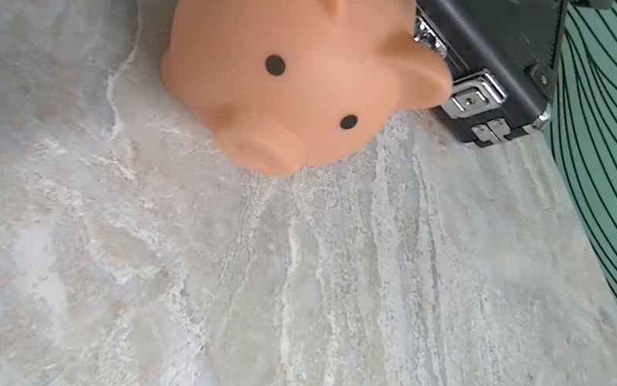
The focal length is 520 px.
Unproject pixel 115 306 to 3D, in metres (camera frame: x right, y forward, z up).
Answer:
(-0.082, 0.216, -0.044)

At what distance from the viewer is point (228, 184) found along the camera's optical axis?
26.2 cm

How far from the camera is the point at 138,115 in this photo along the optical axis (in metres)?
0.23

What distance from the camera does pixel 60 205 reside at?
206mm

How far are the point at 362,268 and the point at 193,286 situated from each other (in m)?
0.11

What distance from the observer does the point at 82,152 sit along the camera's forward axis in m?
0.21

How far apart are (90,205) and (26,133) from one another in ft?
0.13

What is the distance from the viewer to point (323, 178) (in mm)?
306

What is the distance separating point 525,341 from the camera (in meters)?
0.41

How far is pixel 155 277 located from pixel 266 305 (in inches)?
2.43

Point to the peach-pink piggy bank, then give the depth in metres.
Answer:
[288,34], 0.184 metres

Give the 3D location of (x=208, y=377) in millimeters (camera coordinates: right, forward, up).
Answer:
(-47, 240, -76)

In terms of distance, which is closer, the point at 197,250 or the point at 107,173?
the point at 107,173

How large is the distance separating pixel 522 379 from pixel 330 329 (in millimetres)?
180

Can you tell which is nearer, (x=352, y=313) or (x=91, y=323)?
(x=91, y=323)

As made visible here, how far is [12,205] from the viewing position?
7.65 inches

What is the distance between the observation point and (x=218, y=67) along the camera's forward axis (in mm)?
199

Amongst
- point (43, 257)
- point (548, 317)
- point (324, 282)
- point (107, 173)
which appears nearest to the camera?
point (43, 257)
